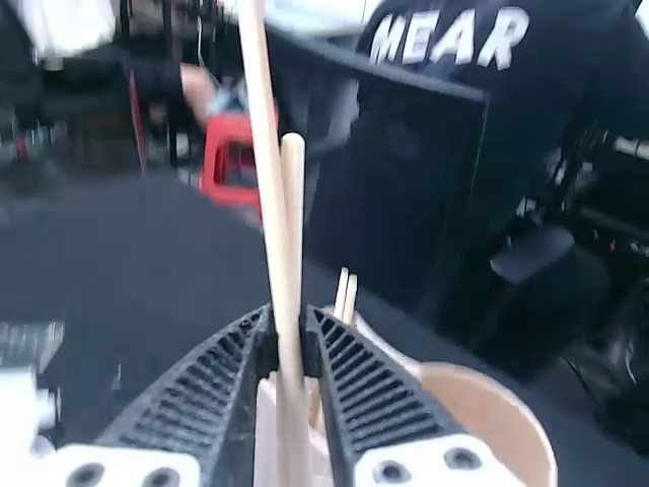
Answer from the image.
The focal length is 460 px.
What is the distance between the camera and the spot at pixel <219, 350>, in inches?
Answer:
Approximately 4.2 in.
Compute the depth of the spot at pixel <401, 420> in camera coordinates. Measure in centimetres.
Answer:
Approximately 8.7 cm.
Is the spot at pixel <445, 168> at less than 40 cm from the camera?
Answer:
No.
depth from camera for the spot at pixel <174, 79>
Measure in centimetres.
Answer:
Roughly 185.8 cm from the viewpoint.
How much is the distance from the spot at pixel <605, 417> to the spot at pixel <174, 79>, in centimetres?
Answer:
That's roughly 190.2 cm.
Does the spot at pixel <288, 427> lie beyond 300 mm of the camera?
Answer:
No.
